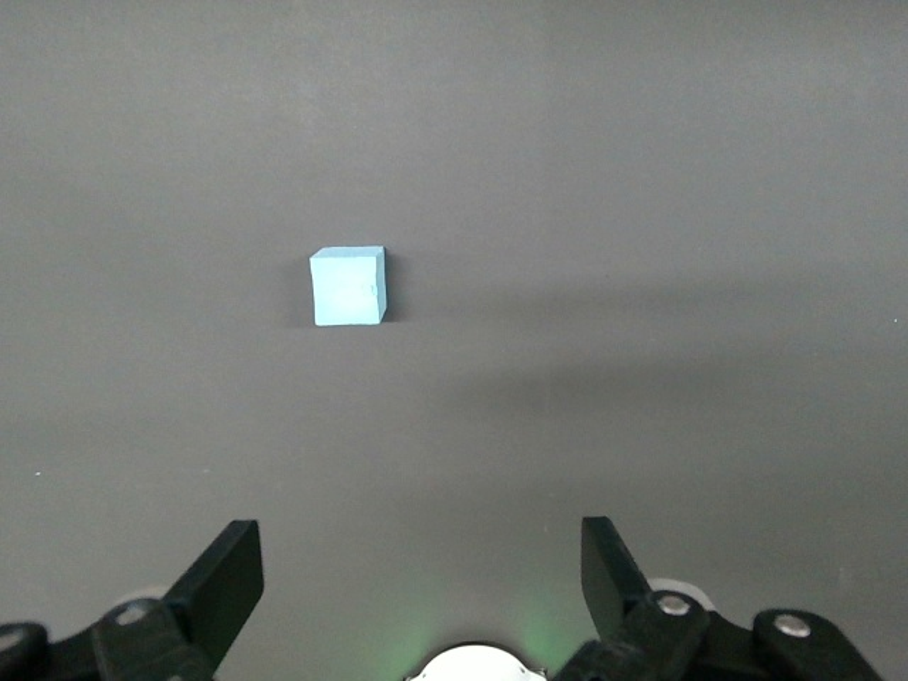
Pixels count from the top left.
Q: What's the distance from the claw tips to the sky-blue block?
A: 352 mm
